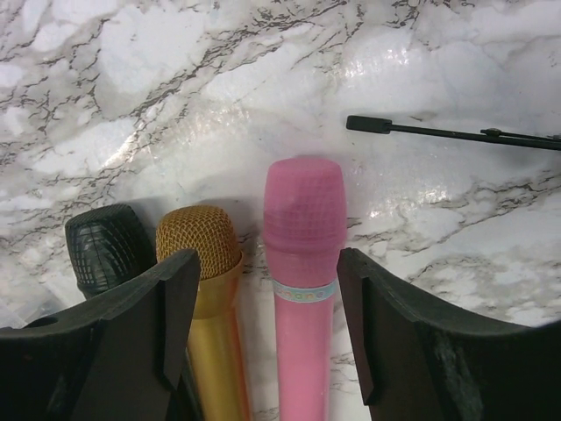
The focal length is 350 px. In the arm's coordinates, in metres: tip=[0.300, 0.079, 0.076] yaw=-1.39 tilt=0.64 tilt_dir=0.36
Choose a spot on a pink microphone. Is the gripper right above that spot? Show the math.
Pink microphone: at (304, 219)
Spot straight below the gripper: (277, 239)
Gap right in the image ~ 0.013 m
Gap up in the image ~ 0.011 m
Image right, in the arm's axes = (cos(yaw), sin(yaw)) = (cos(-1.39), sin(-1.39)) = (0.180, -0.984)
Image up, in the arm's axes = (-sin(yaw), cos(yaw)) = (0.984, 0.180)
Move = gap right * image right + gap up * image up = 0.013 * (0.180, -0.984) + 0.011 * (0.984, 0.180) = (0.013, -0.011) m
Goal = tip + move = (0.300, 0.079) + (0.013, -0.011) = (0.313, 0.068) m
Distance to move = sqrt(0.013**2 + (-0.011)**2) = 0.017 m
Lined up (within 0.02 m)? 0.017 < 0.02, so yes
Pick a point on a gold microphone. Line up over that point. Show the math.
Gold microphone: at (203, 228)
Spot straight below the gripper: (277, 239)
Gap right in the image ~ -0.038 m
Gap up in the image ~ 0.005 m
Image right, in the arm's axes = (cos(yaw), sin(yaw)) = (cos(-1.39), sin(-1.39)) = (0.180, -0.984)
Image up, in the arm's axes = (-sin(yaw), cos(yaw)) = (0.984, 0.180)
Move = gap right * image right + gap up * image up = -0.038 * (0.180, -0.984) + 0.005 * (0.984, 0.180) = (-0.002, 0.038) m
Goal = tip + move = (0.300, 0.079) + (-0.002, 0.038) = (0.298, 0.117) m
Distance to move = sqrt((-0.002)**2 + 0.038**2) = 0.038 m
Lined up already (within 0.02 m)? 0.038 >= 0.02, so no
